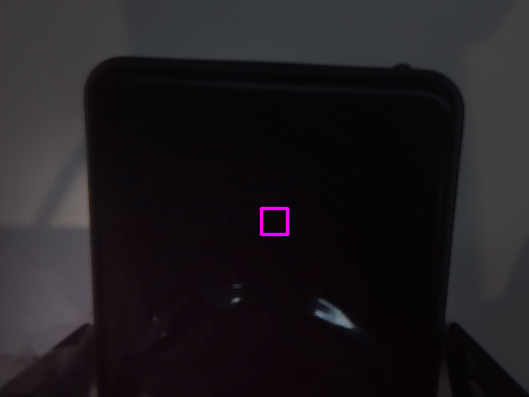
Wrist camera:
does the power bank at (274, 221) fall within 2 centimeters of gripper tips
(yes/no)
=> No
